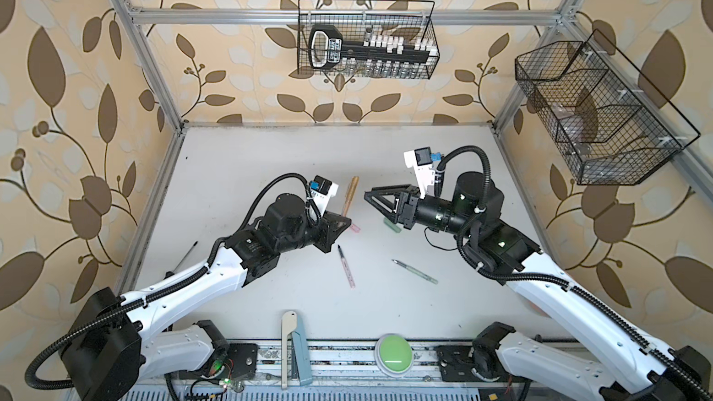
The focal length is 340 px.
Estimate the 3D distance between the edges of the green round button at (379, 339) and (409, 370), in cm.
8.3
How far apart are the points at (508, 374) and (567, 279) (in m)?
0.279
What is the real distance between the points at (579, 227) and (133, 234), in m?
1.245
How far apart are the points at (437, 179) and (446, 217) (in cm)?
6.9
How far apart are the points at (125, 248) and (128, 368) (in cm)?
64.5
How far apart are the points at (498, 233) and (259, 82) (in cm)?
83.7
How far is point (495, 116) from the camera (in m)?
1.233
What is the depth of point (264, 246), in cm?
59.7
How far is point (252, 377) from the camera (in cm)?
73.2
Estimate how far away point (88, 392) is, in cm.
40.7
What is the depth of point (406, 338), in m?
0.782
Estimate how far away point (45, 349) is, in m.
0.385
